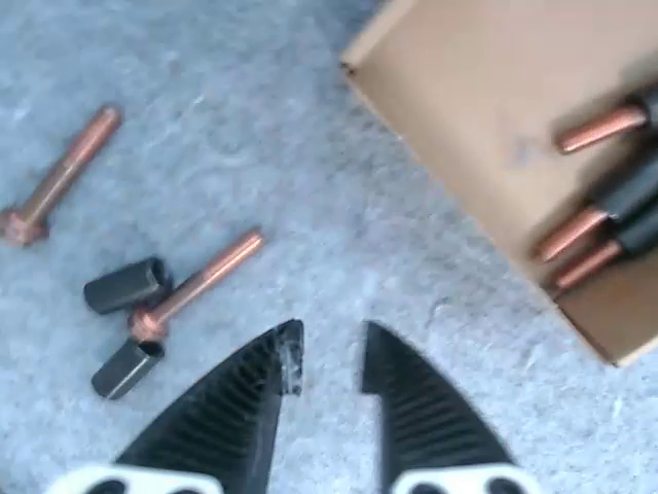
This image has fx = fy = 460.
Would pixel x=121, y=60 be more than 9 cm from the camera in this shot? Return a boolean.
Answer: True
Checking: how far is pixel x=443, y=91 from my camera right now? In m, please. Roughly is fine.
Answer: 0.19 m
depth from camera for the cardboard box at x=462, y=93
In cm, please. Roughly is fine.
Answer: 19 cm
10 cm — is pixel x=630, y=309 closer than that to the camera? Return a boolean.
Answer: False
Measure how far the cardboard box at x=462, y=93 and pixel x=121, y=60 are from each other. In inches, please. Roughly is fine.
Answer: 5 in
